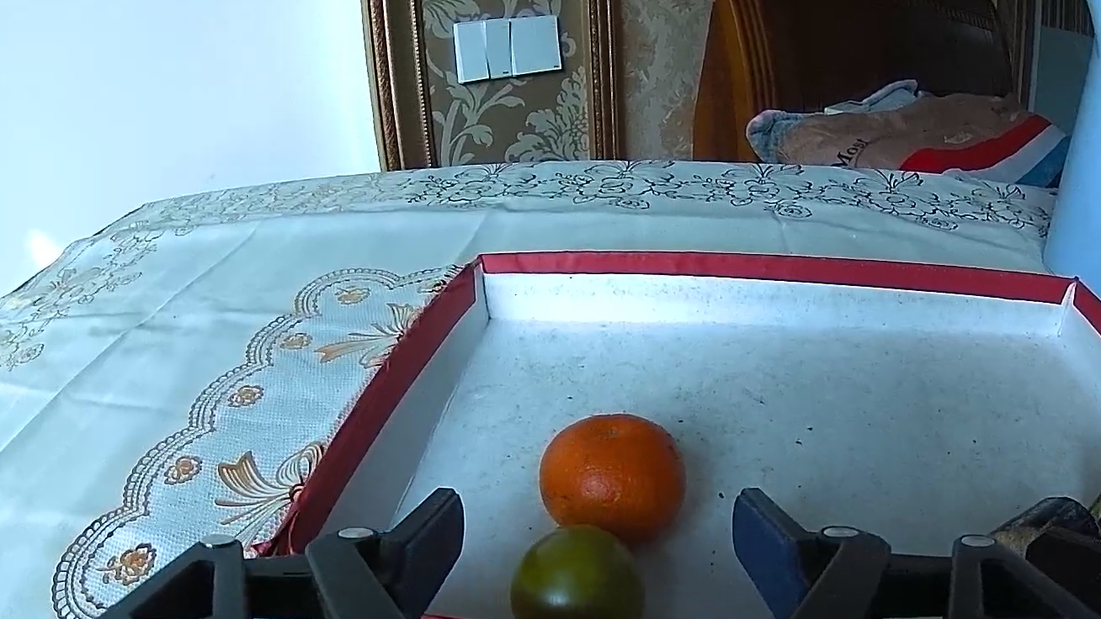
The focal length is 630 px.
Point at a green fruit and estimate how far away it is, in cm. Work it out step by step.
Position in the image: (575, 581)
Edges: (515, 573), (642, 582)
Size in the image = sqrt((642 - 515)^2 + (582 - 573)^2) = 127 px
Physical size ≈ 3.2 cm
Depth = focal length * physical size / size in the image = 630 * 3.2 / 127 = 15.9 cm
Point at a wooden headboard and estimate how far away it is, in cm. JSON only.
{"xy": [814, 23], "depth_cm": 117.6}
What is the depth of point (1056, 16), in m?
2.41
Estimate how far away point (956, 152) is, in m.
1.05
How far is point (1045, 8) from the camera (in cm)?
243.9
